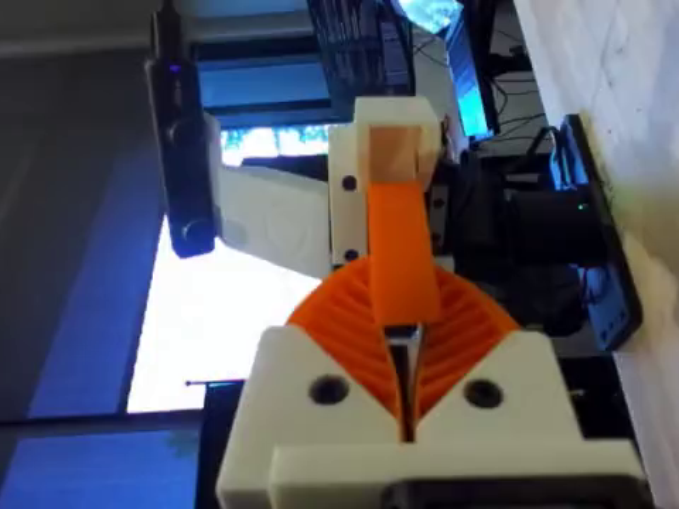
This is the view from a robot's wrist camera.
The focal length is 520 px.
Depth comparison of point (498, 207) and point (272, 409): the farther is point (498, 207).
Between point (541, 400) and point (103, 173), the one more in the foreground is point (541, 400).
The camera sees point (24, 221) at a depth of 3.0 metres.
